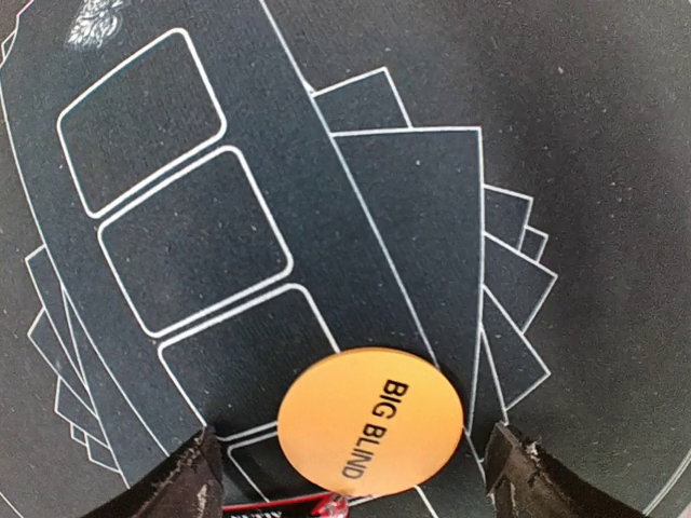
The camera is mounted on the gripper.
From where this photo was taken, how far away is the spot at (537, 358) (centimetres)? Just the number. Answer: 8.9
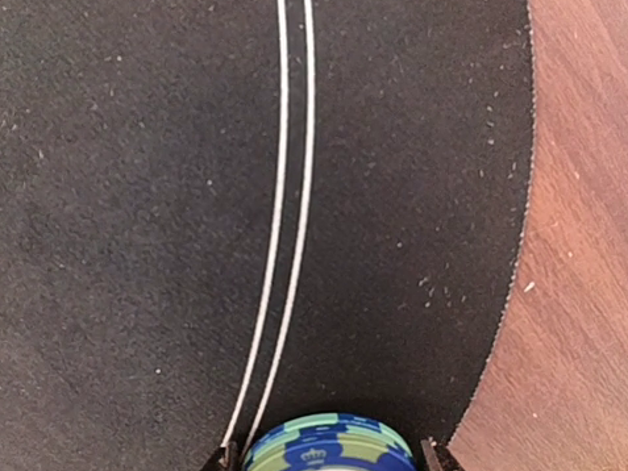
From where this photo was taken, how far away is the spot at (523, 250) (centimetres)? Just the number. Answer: 9.2
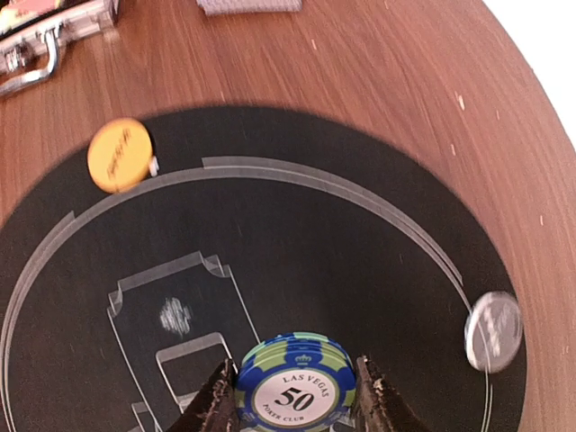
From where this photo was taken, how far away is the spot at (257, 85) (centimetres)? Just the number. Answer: 21.4
